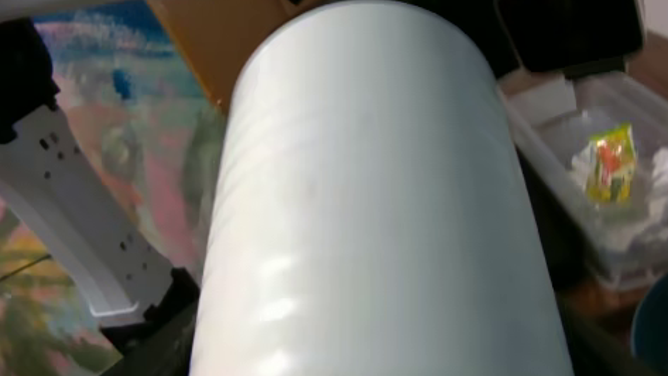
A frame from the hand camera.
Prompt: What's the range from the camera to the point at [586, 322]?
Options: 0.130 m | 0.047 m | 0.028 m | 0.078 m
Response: 0.078 m

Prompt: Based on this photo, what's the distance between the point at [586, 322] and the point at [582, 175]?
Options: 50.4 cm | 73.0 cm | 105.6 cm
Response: 50.4 cm

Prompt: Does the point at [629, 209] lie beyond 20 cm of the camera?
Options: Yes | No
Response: Yes

